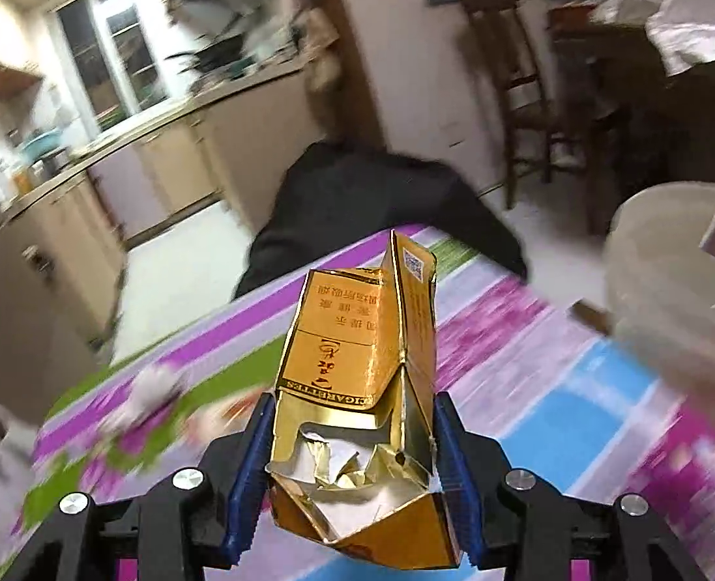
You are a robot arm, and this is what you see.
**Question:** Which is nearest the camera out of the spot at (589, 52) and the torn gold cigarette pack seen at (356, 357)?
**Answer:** The torn gold cigarette pack seen at (356, 357)

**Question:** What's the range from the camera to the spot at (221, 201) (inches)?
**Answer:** 114.2 inches

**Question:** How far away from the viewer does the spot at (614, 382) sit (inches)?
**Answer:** 9.3 inches

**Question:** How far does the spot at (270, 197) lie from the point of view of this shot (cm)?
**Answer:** 160.6 centimeters

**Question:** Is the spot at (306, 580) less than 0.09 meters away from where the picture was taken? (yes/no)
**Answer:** No

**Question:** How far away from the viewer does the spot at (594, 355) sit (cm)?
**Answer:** 26.1 centimeters

